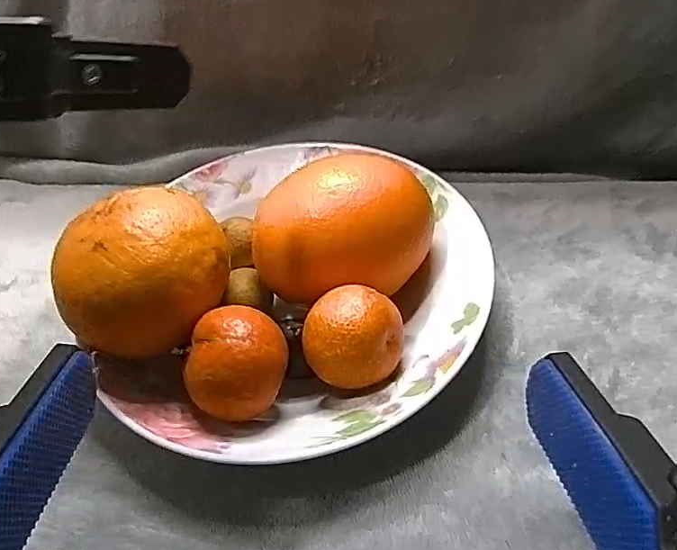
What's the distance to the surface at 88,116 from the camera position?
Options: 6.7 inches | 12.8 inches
12.8 inches

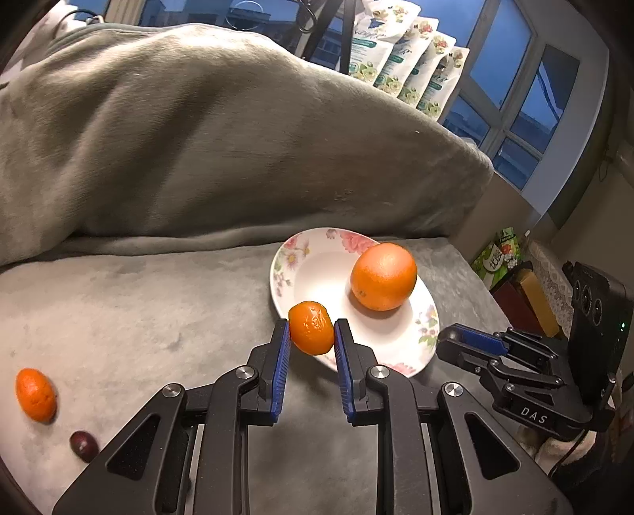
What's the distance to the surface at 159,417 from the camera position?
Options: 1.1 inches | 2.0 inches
2.0 inches

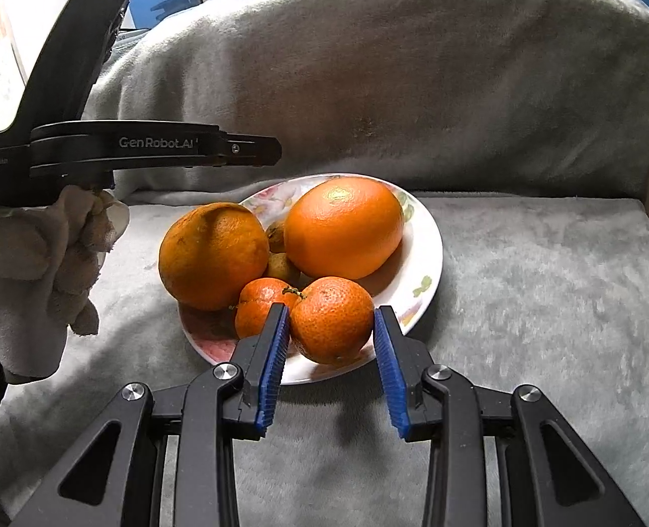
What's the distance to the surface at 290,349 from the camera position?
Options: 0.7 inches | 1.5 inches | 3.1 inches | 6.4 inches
6.4 inches

